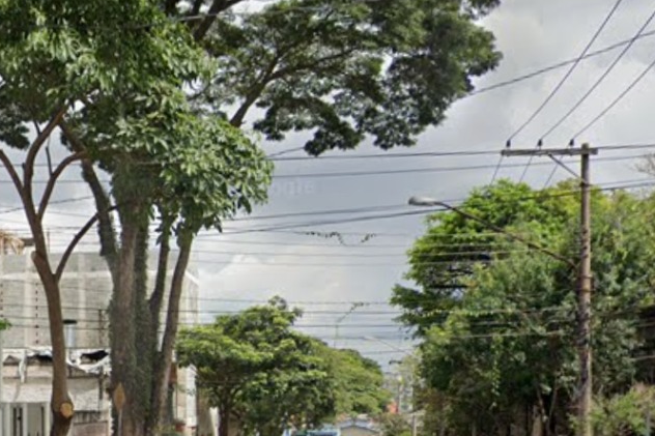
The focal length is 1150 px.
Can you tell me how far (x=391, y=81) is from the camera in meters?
25.1

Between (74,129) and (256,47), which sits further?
(256,47)

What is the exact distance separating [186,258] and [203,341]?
86.8 feet

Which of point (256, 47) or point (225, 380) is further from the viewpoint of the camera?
point (225, 380)

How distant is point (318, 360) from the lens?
54.4 m

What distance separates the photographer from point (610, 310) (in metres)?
26.9

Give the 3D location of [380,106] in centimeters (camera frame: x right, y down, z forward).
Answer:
(120, -253, 2583)

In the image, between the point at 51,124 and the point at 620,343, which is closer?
the point at 51,124

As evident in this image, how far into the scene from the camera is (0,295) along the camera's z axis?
50.7 metres

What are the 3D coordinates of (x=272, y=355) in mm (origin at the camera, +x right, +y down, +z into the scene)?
(-2499, 6236, 52559)

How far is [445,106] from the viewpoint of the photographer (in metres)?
25.4

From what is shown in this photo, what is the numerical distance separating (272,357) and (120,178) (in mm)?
36436

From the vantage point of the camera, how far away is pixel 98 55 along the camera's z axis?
38.4 ft

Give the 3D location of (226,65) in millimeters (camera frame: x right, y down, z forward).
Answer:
(-2251, -3400, 25648)

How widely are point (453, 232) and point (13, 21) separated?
3759cm

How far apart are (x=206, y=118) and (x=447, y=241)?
31.7 m

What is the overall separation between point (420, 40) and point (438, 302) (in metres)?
26.8

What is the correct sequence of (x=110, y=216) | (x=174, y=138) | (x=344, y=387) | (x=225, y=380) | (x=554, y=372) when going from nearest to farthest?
(x=174, y=138)
(x=110, y=216)
(x=554, y=372)
(x=225, y=380)
(x=344, y=387)

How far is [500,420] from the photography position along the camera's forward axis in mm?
41100

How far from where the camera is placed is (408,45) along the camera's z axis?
22.8 metres

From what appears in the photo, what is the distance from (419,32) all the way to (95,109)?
8411 millimetres

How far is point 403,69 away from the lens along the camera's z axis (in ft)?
81.0

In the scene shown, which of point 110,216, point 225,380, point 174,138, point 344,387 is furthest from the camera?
point 344,387
